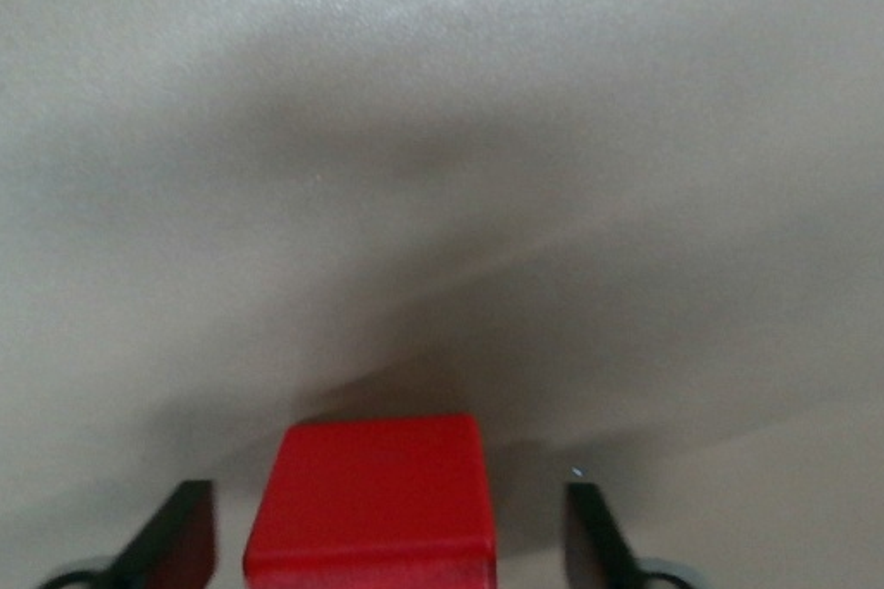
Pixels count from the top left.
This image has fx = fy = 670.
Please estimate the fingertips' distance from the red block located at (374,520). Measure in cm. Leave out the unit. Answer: 2.7
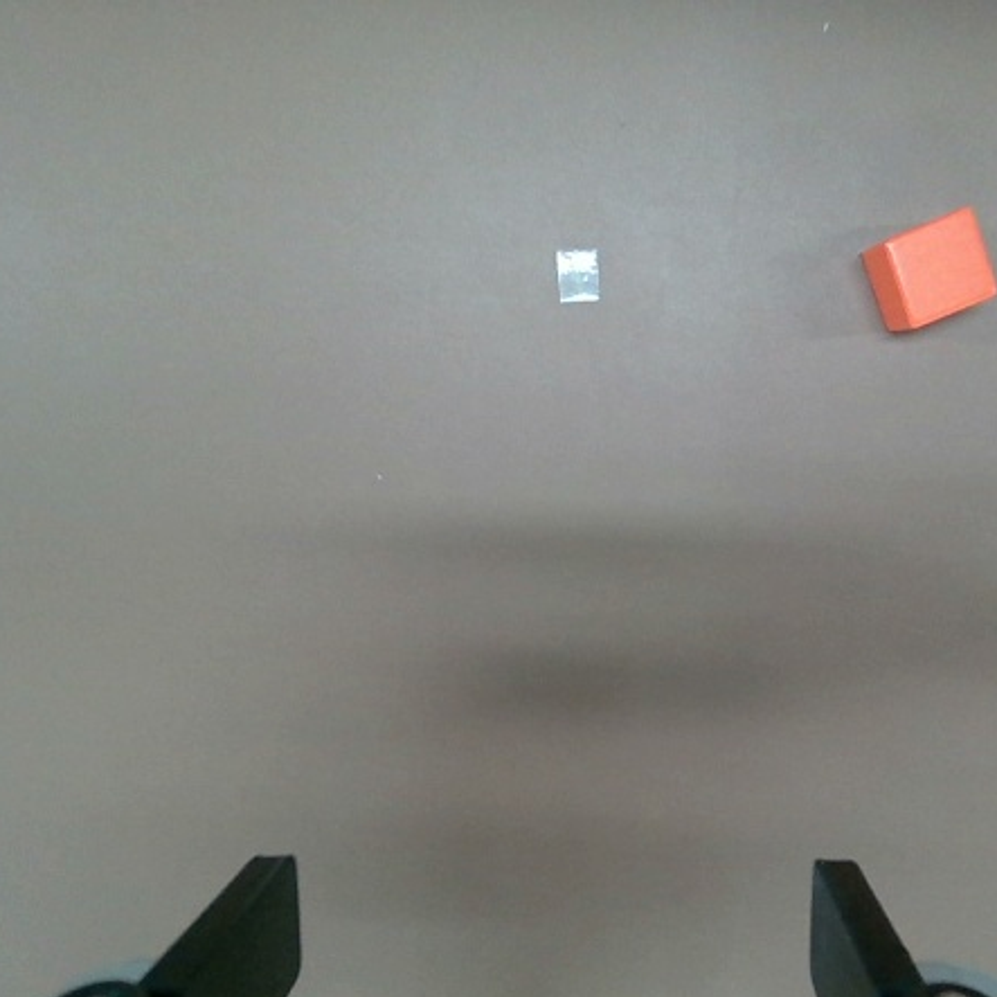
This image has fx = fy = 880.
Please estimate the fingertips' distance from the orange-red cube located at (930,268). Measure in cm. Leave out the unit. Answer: 41.3
